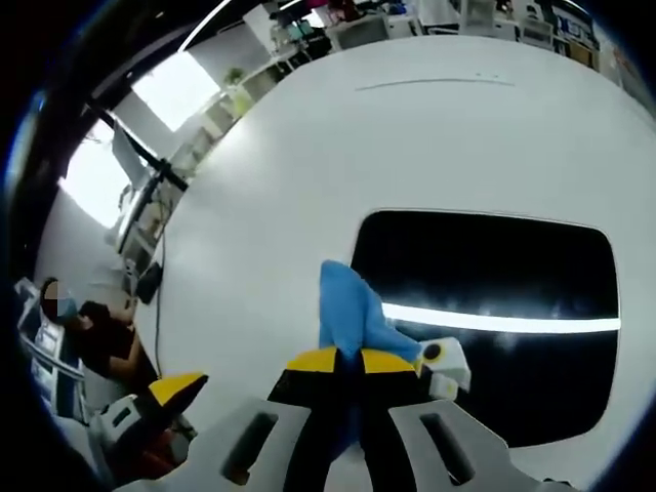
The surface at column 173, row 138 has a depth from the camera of 298.2 cm.
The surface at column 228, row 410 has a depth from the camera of 14.9 cm.
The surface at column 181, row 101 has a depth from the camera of 276.6 cm.
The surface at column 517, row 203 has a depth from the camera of 13.0 cm.
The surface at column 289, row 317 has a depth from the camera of 17.1 cm.
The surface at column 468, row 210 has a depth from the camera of 14.4 cm.
